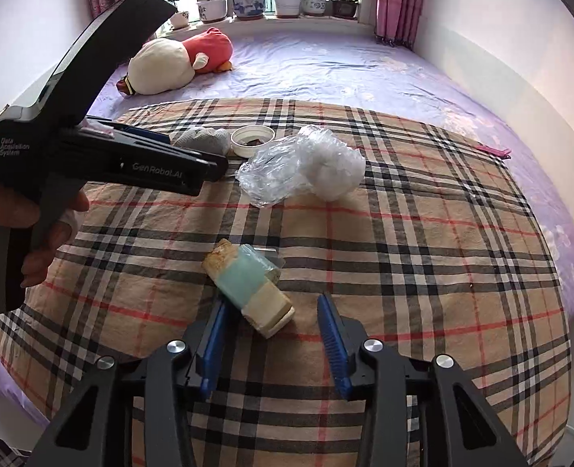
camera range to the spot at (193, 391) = 6.3 centimetres
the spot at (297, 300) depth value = 12.9 centimetres
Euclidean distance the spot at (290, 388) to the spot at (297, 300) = 4.7 centimetres
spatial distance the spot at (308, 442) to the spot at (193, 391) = 6.5 centimetres
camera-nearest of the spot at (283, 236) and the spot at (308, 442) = the spot at (308, 442)
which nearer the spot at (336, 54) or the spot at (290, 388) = the spot at (290, 388)
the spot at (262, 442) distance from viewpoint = 8.4 centimetres
